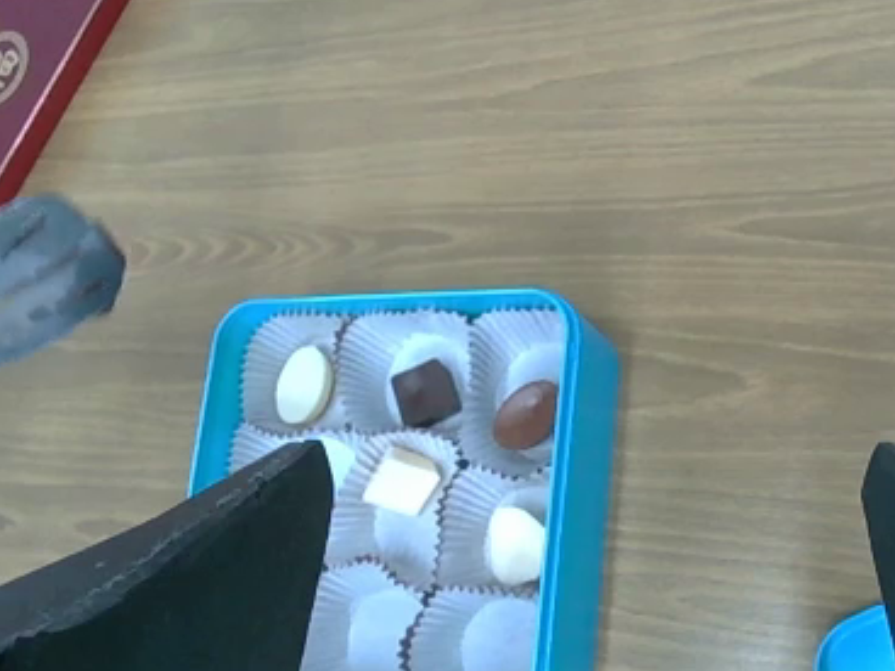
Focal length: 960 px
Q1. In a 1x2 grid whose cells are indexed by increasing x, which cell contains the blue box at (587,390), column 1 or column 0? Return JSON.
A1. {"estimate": "column 1"}

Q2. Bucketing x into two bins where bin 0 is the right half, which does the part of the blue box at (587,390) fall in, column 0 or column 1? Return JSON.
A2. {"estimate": "column 0"}

